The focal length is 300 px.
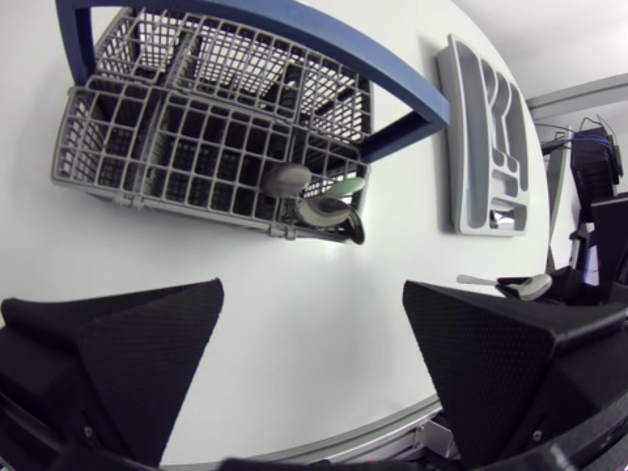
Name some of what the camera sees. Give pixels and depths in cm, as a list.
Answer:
- blue handle (234, 13): 8.0 cm

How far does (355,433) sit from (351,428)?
11 millimetres

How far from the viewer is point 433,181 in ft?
1.416

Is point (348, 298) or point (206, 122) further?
point (348, 298)

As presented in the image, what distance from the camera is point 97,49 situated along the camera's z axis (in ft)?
0.416

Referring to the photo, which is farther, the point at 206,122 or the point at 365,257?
the point at 365,257

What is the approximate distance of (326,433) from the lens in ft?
1.139

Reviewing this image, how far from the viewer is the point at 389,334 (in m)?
0.390

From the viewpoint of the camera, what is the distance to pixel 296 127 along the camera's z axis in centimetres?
19.6

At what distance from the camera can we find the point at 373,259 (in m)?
0.376

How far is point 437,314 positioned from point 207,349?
0.265 m

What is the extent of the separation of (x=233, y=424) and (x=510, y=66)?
50.15 inches

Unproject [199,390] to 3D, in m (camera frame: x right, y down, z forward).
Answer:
(-0.123, 0.171, 0.275)

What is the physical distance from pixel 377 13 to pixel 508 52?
2.272 feet

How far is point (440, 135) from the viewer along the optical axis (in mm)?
443

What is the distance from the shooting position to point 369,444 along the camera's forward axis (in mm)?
337

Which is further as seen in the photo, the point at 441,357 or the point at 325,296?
the point at 325,296

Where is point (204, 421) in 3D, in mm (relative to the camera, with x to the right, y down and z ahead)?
(-124, 217, 276)
